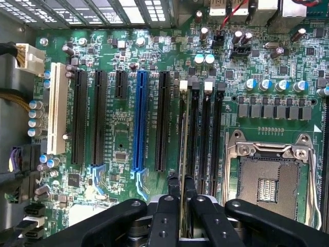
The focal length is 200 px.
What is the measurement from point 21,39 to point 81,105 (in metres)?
0.090

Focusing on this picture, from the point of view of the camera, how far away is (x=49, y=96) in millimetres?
199

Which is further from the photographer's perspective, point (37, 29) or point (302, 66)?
point (37, 29)

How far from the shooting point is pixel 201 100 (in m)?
0.182

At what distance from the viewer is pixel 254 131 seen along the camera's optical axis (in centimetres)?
17.8

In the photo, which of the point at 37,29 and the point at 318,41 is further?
the point at 37,29

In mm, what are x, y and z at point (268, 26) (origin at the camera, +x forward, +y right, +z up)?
(172, 90, 85)

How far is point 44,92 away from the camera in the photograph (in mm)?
200

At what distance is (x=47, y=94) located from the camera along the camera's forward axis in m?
0.200

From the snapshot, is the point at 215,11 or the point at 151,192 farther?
the point at 151,192

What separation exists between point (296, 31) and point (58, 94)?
21.4 cm

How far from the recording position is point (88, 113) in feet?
0.646

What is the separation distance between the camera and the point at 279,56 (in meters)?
0.175

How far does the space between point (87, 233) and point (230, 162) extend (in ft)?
0.449

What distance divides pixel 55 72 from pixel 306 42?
22.5 cm

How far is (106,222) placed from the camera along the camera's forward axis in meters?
0.083

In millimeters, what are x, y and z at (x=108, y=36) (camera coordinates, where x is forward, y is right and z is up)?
(195, -54, 86)
